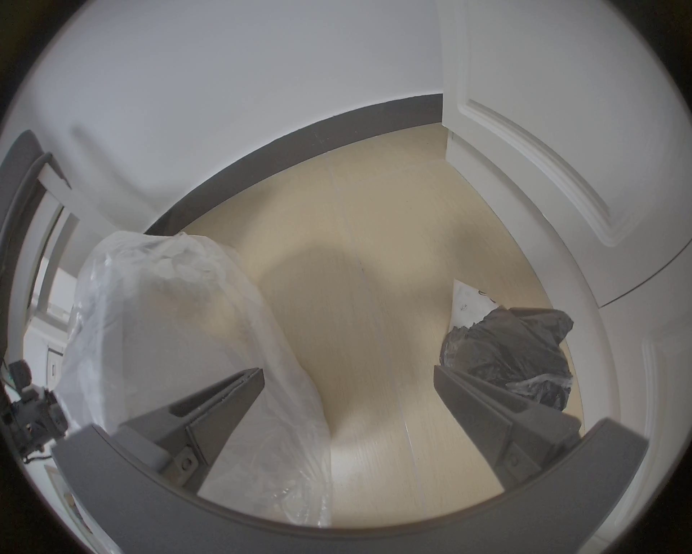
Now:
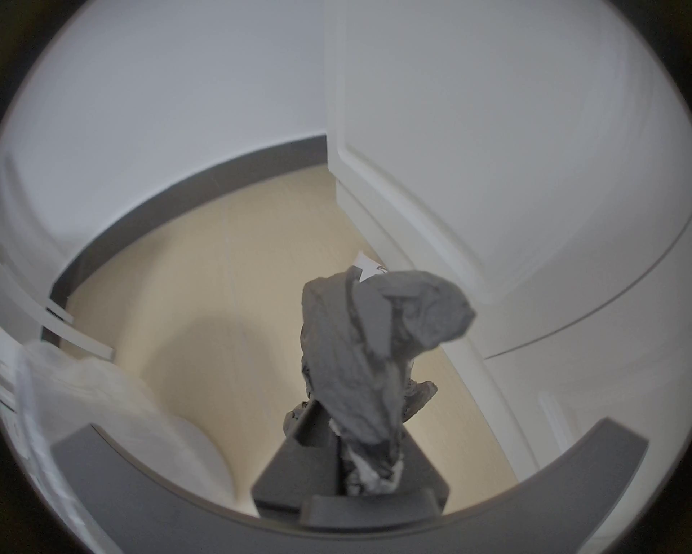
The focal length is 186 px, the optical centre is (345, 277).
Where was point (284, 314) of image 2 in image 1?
[407, 255]
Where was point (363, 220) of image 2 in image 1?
[480, 174]
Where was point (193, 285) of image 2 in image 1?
[306, 227]
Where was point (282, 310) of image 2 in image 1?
[404, 251]
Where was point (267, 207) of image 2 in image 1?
[375, 162]
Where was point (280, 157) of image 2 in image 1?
[382, 116]
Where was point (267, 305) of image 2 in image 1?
[389, 246]
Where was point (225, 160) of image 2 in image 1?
[329, 117]
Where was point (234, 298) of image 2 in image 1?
[352, 238]
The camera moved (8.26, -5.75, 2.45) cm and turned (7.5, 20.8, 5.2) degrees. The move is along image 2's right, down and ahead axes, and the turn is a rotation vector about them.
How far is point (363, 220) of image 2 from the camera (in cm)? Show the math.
In image 1: (480, 174)
Lens distortion: too large to triangulate
Depth ≈ 33.3 cm
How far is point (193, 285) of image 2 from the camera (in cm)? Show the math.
In image 1: (306, 227)
Lens distortion: too large to triangulate
Depth ≈ 30.1 cm
